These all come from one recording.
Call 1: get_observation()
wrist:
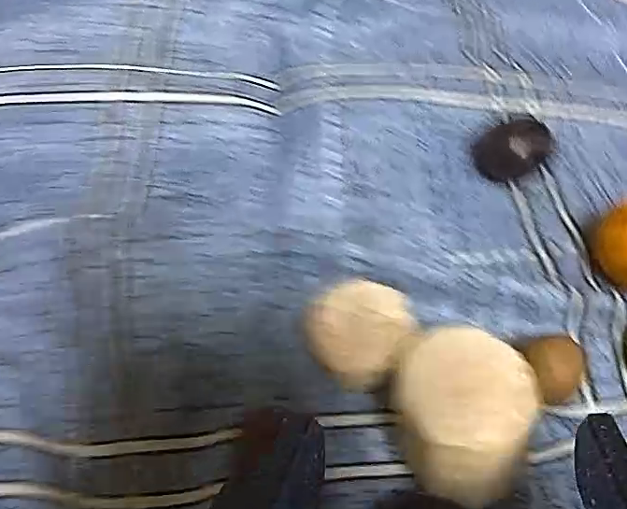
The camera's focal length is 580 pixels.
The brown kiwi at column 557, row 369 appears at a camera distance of 5.6 inches.
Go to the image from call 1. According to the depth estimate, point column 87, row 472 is 5.5 inches from the camera.
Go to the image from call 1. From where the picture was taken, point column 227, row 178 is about 7.7 inches away.
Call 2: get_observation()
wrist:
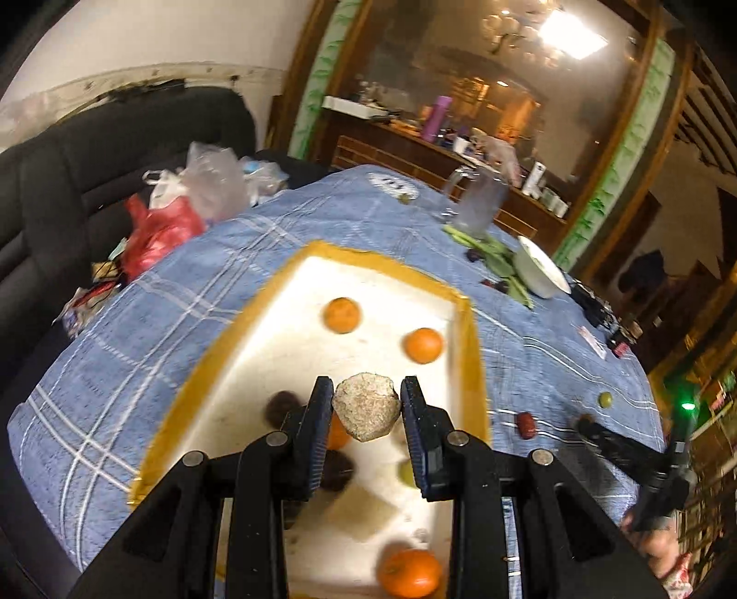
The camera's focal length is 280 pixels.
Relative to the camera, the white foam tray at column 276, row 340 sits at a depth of 8.9 inches.
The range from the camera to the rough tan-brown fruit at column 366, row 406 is 4.5 inches.
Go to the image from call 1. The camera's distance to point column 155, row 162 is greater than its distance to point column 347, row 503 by 2.4 inches.
